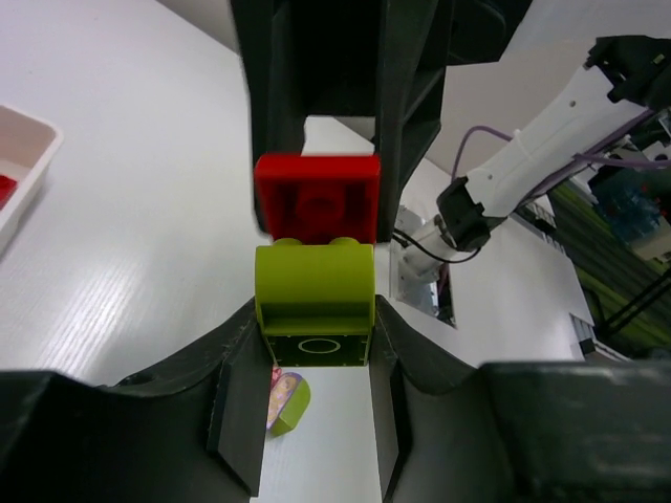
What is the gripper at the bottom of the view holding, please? A lime green brick
What's the distance from my viewpoint to pixel (x=339, y=483)? It's roughly 39.7 cm from the lens.
Next: the red brick at (x=318, y=197) or pixel (x=215, y=412), which is closer to the camera? I'd say pixel (x=215, y=412).
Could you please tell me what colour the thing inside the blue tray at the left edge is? The tray is actually white, and the thing inside it is red.
How far does the lime green brick at (x=315, y=305) lie from the point of view of this shot? Looks like 11.4 cm.
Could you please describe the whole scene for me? A dark gripper at the bottom of the view holds a lime green brick, which meets a red brick held by another dark gripper coming from above. Behind them is a white tabletop with a small lime and purplish-pink object on it and part of a white tray at the left. A white and black robot arm with a purple cable is visible at the right.
